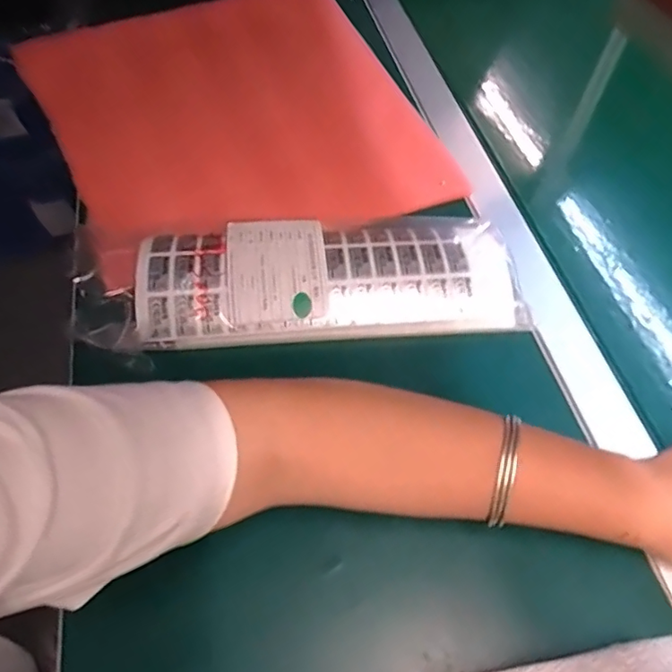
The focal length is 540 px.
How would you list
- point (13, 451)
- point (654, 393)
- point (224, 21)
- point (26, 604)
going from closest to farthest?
1. point (13, 451)
2. point (26, 604)
3. point (654, 393)
4. point (224, 21)

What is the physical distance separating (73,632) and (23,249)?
1.24 meters

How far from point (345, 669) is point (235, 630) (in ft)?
0.22

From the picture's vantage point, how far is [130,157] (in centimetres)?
105.6

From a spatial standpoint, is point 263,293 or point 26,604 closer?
point 26,604

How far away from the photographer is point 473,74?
1.39 metres

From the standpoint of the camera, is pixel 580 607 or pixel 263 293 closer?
pixel 580 607

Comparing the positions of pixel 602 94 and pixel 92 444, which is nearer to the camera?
pixel 92 444

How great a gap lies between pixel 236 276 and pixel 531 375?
9.63 inches

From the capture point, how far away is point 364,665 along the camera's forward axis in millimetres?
310

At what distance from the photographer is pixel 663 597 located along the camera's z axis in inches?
12.50

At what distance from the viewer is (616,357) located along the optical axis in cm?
40.8

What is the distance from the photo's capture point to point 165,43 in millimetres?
727

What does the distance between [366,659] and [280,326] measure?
0.22 metres

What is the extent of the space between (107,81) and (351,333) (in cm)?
65.4

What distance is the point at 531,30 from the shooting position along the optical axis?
1.36m

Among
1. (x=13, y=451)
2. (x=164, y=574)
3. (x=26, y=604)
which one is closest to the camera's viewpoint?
(x=13, y=451)

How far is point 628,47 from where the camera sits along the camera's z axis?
94.2 cm

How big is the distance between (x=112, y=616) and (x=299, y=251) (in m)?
0.27

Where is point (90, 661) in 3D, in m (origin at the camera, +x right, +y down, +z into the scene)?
(-0.128, 0.169, 0.285)

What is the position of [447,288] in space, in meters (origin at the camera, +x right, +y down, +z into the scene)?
(0.085, -0.037, 0.415)

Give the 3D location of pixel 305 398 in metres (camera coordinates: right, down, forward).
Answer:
(-0.016, 0.032, 0.285)

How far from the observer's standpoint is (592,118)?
3.435 feet
